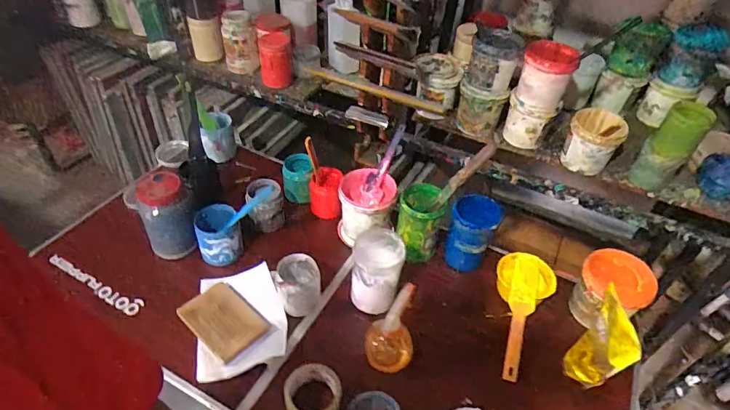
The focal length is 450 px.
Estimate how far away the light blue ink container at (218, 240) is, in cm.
95.2
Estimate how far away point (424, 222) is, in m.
0.94
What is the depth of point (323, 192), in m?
1.04
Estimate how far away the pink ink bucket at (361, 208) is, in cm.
102.8
